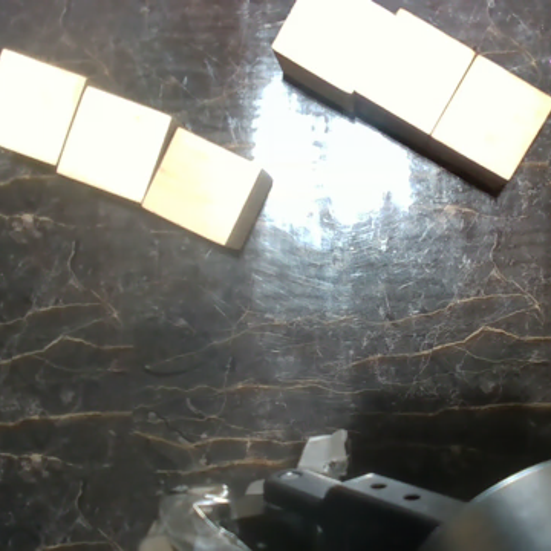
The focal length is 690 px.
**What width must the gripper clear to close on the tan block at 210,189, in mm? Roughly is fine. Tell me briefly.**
Best guess: 63 mm.

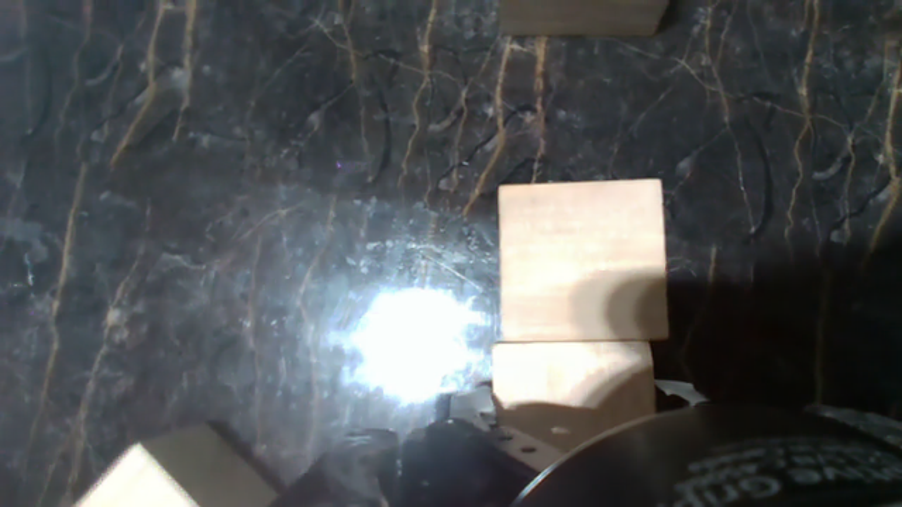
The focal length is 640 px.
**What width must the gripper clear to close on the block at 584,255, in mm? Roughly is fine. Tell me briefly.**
Best guess: 50 mm.

